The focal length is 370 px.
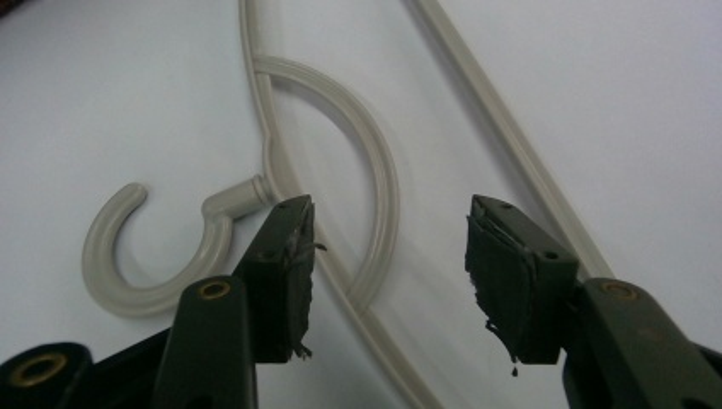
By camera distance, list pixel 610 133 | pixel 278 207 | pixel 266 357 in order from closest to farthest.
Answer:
pixel 266 357
pixel 278 207
pixel 610 133

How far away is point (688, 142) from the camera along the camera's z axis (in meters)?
0.158

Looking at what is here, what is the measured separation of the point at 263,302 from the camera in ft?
0.235

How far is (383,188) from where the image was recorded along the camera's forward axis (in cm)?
15.8

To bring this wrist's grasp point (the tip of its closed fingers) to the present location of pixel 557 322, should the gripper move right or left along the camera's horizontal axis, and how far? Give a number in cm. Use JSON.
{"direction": "right", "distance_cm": 3.0}

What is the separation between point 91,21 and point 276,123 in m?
0.122

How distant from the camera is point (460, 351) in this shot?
0.462 ft

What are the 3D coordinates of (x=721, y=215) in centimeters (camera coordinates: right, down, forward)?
(14.6, 0.5, 14.9)

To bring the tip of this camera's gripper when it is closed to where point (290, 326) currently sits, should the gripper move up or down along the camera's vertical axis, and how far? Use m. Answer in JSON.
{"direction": "down", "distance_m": 0.018}

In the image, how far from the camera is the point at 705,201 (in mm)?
151

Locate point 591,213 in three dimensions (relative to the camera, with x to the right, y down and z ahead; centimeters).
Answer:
(9.5, 0.4, 15.2)

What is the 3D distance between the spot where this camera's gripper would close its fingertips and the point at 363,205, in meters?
0.047

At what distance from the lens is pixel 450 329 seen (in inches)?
5.63

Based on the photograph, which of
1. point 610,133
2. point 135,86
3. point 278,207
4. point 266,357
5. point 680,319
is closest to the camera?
point 266,357

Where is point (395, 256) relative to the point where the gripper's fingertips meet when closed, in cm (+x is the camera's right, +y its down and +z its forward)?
(0.6, 1.5, 4.0)

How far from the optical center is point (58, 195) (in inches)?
6.63

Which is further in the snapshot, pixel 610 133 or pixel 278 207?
pixel 610 133

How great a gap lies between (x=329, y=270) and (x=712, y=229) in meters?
0.155

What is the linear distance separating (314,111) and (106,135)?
100 millimetres

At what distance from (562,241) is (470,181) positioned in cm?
4.4

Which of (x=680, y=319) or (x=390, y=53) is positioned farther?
(x=390, y=53)

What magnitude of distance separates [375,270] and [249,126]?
88 millimetres

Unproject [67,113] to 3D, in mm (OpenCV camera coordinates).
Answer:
(-143, -44, 180)

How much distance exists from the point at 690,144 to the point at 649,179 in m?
0.026

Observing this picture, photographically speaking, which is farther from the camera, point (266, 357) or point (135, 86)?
point (135, 86)

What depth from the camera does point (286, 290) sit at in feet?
0.237

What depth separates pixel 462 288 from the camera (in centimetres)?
14.7
